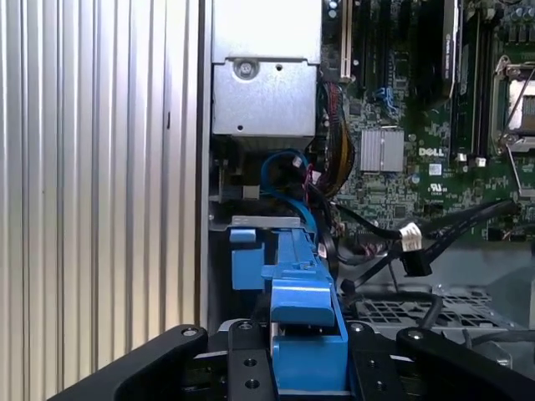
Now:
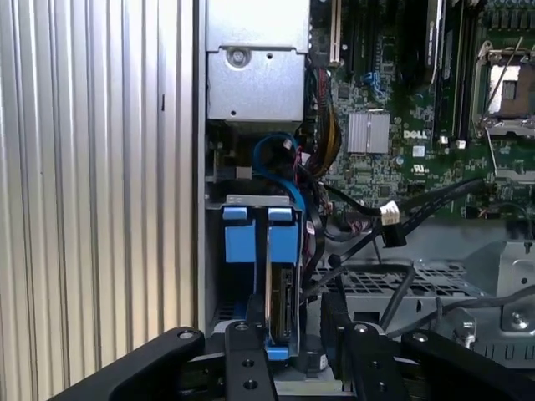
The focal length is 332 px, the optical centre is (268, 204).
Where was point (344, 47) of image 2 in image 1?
[355, 62]
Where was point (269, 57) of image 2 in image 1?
[279, 68]
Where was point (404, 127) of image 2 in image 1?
[419, 144]
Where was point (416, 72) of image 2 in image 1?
[433, 86]
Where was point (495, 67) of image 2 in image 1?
[514, 82]
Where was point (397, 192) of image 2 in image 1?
[413, 212]
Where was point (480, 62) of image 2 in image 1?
[497, 77]
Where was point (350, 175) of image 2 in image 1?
[363, 194]
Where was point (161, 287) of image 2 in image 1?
[163, 313]
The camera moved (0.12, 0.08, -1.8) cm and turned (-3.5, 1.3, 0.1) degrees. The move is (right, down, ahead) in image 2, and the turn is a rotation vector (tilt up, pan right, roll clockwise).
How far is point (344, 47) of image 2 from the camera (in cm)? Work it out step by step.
In image 1: (355, 62)
Lens distortion: small
With the camera's turn undone = (355, 62) rotated by (3.5, -1.3, -0.1) degrees = (349, 38)
Parallax in y = 38 - 47 = -9 px, too small to triangulate
Depth by eye ≈ 33.5 cm
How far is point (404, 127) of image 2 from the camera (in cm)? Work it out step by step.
In image 1: (419, 144)
Lens distortion: small
With the camera's turn undone = (419, 144) rotated by (3.5, -1.3, -0.1) degrees = (412, 123)
Parallax in x = 412 - 404 = 8 px, too small to triangulate
Depth by eye ≈ 35.7 cm
